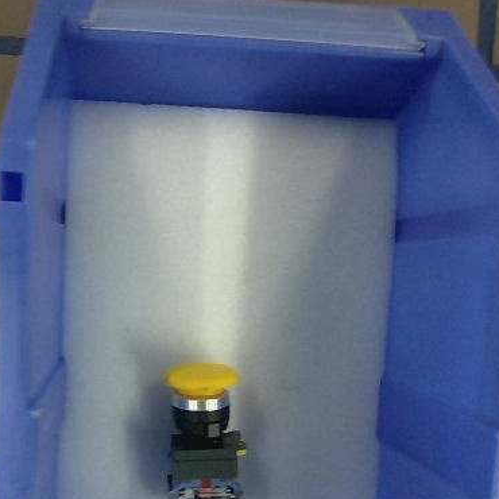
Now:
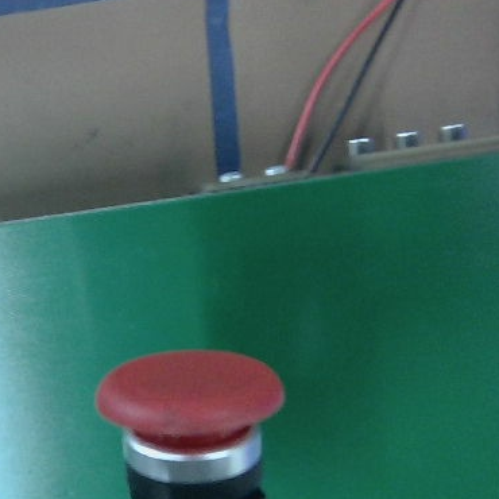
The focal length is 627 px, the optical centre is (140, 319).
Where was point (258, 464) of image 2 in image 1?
moved
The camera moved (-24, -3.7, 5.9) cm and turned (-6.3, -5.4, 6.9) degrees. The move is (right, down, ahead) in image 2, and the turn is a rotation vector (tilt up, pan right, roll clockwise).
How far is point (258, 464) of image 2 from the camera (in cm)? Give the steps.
Match in image 1: it moved, so can't triangulate
Estimated depth ≈ 13.6 cm
